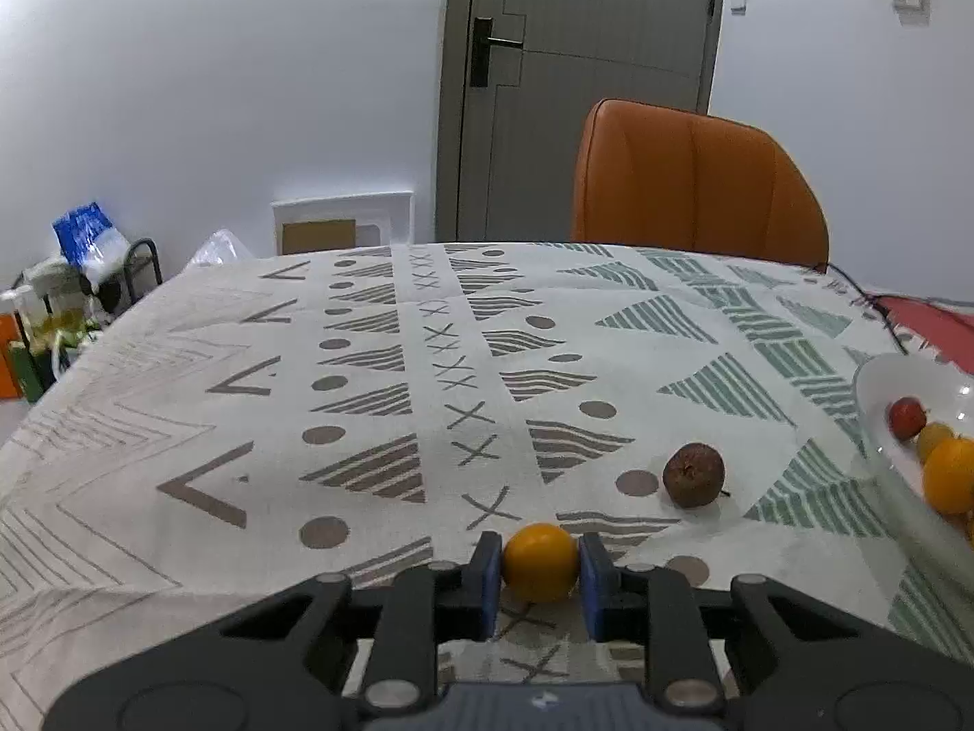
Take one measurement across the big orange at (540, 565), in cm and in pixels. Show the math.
True size ≈ 2.2 cm
Opposite edges: (540, 523), (540, 602)
Apparent size = 602 - 523 = 79 px
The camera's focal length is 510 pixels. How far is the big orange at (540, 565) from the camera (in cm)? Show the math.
Depth = focal length · true size / apparent size = 510 · 2.2 / 79 = 14.2 cm
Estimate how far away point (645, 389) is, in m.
0.26
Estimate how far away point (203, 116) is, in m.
1.08
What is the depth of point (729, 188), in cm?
71.3
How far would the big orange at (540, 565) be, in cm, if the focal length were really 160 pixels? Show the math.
Depth = focal length · true size / apparent size = 160 · 2.2 / 79 = 4.5 cm
